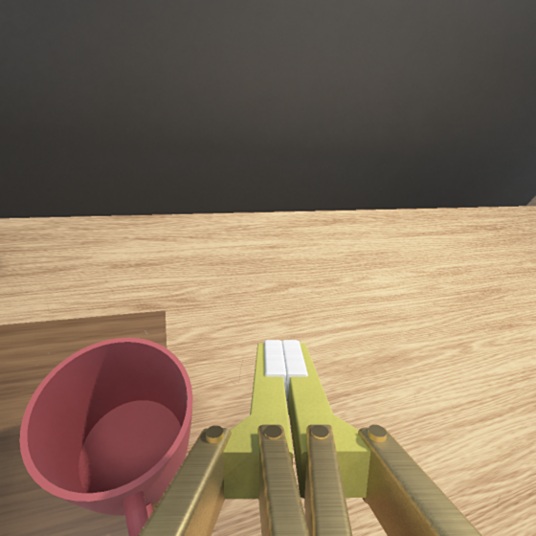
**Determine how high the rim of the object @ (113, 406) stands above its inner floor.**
93 millimeters

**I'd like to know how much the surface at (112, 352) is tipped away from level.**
90 degrees

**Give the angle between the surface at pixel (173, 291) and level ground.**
0 degrees

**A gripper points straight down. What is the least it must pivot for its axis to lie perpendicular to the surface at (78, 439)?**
86 degrees

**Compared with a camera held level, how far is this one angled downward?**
46 degrees

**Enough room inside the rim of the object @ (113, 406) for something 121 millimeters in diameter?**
no

